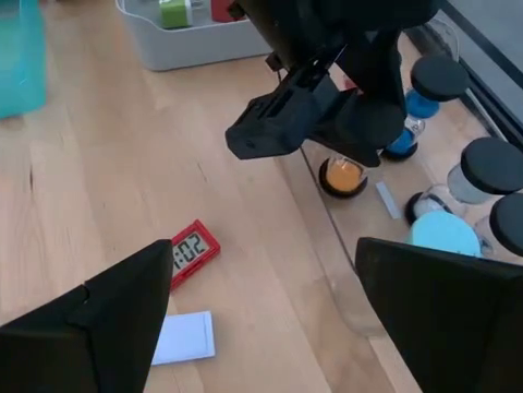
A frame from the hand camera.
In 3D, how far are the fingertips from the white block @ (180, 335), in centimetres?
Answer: 20.2 centimetres.
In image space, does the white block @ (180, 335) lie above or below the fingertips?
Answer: Below.
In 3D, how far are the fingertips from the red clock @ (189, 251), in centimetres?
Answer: 21.5 centimetres.
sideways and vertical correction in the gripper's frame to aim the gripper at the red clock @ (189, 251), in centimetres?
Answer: 5.3 centimetres left, 10.2 centimetres down.
